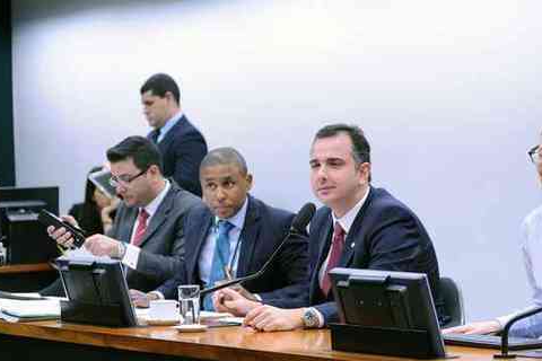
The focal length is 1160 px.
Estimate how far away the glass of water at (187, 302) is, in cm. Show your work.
Edge pixels: (189, 284), (189, 324)
Actual size ≈ 12.4 cm
Size in the image = 324 − 284 = 40 px
Distance from the camera = focal length × actual size ÷ size in the image = 1160 × 12.4 ÷ 40 = 359.6 cm
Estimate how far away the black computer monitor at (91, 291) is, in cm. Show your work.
Edge pixels: (60, 314), (136, 314)
Actual size ≈ 24.1 cm
Size in the image = 136 − 60 = 76 px
Distance from the camera = focal length × actual size ÷ size in the image = 1160 × 24.1 ÷ 76 = 367.8 cm
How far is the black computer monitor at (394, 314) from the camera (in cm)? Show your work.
Edge pixels: (329, 326), (440, 326)
Actual size ≈ 26.6 cm
Size in the image = 440 − 329 = 111 px
Distance from the camera = focal length × actual size ÷ size in the image = 1160 × 26.6 ÷ 111 = 278.0 cm
